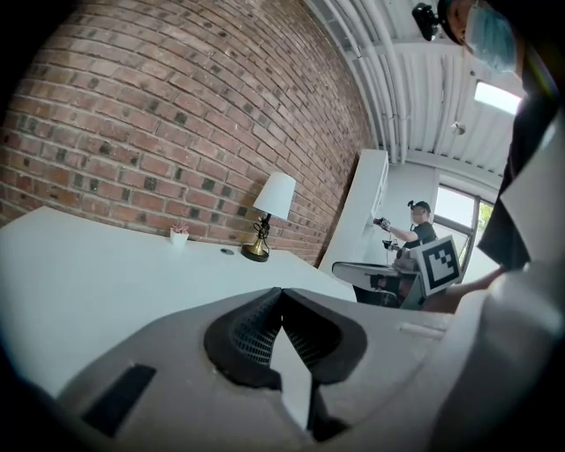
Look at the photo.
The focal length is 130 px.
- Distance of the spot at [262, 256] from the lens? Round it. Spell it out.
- fifty-seven centimetres
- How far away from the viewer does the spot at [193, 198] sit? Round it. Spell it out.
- forty-three centimetres
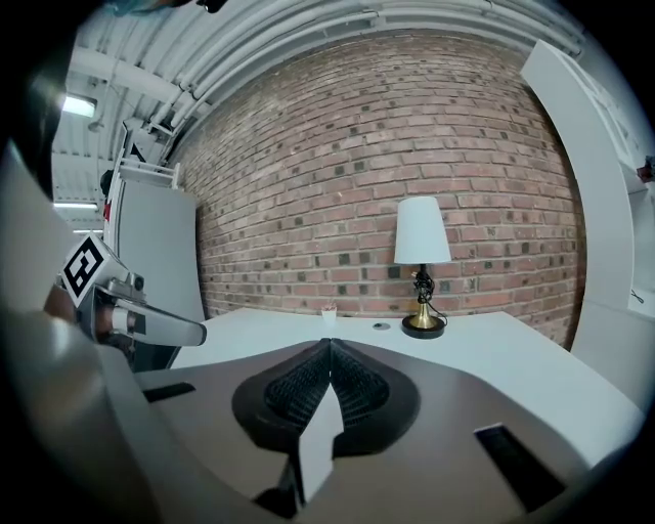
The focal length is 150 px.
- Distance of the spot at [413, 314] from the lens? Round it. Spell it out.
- fifty centimetres
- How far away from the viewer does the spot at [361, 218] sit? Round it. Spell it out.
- fifty-five centimetres
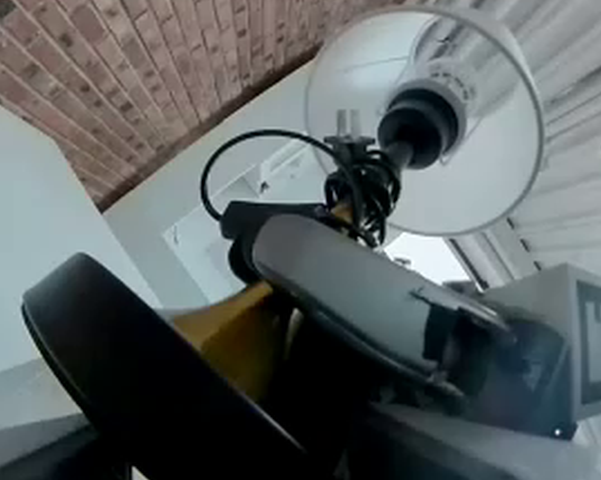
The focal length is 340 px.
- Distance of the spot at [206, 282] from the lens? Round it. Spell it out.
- one hundred forty-nine centimetres
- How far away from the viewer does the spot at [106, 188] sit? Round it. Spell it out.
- one hundred twenty-five centimetres
